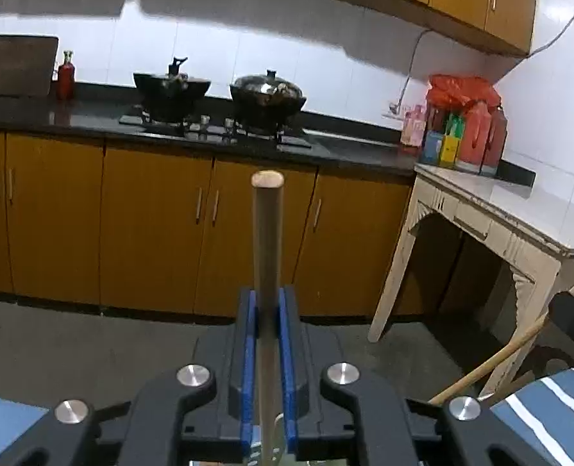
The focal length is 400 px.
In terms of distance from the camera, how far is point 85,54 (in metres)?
1.540

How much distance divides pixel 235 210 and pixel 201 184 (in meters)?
0.159

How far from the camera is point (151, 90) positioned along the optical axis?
1.381 m

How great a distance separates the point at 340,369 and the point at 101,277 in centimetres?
152.5

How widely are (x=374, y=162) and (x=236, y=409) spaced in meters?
1.538

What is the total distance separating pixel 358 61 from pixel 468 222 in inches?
44.39

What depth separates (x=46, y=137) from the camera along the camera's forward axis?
1.143 metres

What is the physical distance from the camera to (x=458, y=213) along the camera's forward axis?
48.94 inches

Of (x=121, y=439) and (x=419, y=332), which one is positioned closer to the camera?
(x=121, y=439)

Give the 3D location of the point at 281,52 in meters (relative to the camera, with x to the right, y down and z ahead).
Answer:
(-0.022, -0.877, 1.783)

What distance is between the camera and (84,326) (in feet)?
4.569

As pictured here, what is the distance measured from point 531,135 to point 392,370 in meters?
1.403

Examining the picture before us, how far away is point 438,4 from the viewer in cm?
149.2

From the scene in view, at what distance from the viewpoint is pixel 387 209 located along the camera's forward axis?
1594mm

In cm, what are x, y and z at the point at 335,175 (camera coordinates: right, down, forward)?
(18.6, -21.5, 147.7)

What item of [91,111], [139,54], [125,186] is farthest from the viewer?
[139,54]

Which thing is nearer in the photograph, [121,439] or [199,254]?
[121,439]

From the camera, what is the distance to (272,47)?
176.2cm

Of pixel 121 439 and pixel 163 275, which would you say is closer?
pixel 121 439

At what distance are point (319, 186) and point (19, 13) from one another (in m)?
1.659

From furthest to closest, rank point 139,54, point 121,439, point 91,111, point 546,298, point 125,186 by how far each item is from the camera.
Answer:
point 139,54
point 91,111
point 125,186
point 546,298
point 121,439

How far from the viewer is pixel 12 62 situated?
1400 millimetres

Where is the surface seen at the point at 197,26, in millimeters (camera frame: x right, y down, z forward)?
(-416, -964, 1632)
